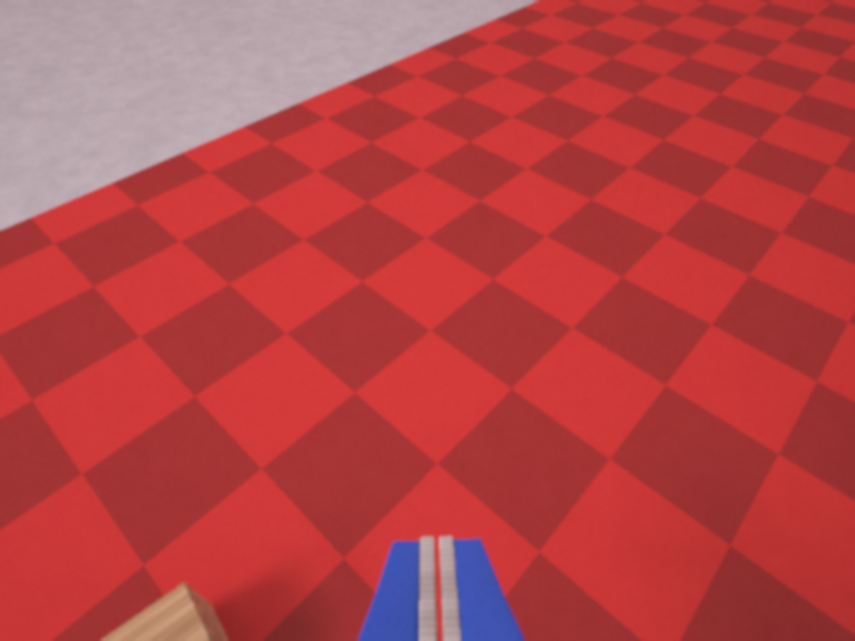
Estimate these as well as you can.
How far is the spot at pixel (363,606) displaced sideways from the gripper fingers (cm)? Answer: left by 2.2
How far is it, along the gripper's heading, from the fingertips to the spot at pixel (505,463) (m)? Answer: 0.102
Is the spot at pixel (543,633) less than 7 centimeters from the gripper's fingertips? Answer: No.
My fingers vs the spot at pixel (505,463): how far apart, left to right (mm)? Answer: right by 28
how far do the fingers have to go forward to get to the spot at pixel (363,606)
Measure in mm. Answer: 62
